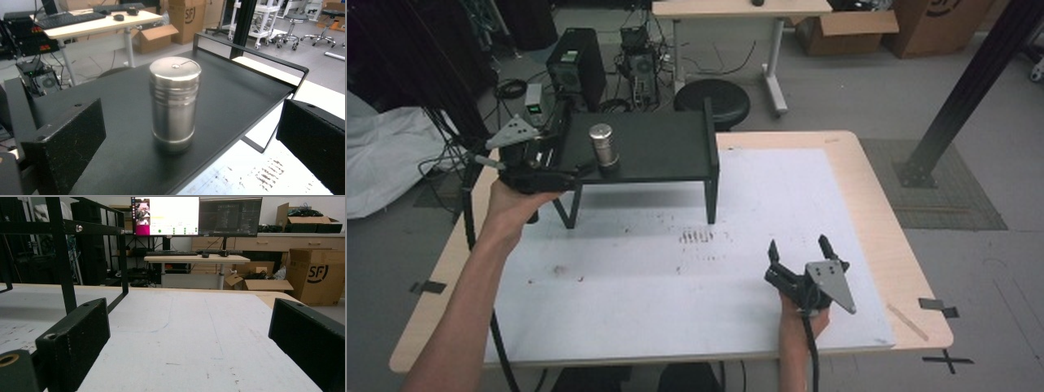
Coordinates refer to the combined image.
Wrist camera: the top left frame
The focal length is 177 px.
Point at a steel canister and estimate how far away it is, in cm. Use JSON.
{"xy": [175, 107], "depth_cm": 13.2}
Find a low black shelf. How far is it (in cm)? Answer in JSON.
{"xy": [228, 93], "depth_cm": 24.7}
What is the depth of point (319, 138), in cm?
6.9
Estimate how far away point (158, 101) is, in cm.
13.4
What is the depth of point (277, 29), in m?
3.218
